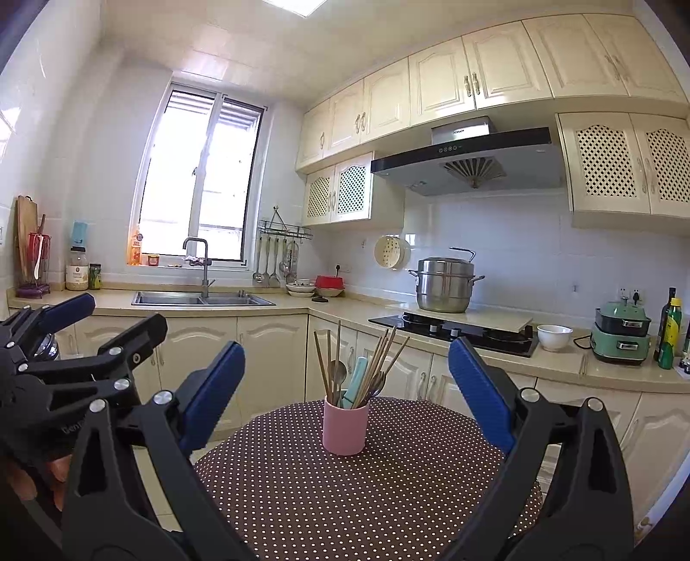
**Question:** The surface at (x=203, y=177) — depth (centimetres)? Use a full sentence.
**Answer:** From the lens, the surface at (x=203, y=177) is about 151.4 cm away.

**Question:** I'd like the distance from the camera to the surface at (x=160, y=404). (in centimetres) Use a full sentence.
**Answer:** From where the picture was taken, the surface at (x=160, y=404) is about 6.2 cm away.

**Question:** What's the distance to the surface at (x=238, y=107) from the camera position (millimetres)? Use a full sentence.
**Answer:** The distance between the lens and the surface at (x=238, y=107) is 1605 mm.

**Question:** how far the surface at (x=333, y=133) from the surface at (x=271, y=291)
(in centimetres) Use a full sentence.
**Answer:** Going straight from the surface at (x=333, y=133) to the surface at (x=271, y=291) covers 116.9 cm.

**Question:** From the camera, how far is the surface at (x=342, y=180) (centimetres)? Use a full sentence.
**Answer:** In camera coordinates, the surface at (x=342, y=180) has a depth of 161.3 cm.

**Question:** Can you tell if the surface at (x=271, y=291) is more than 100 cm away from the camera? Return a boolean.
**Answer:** true

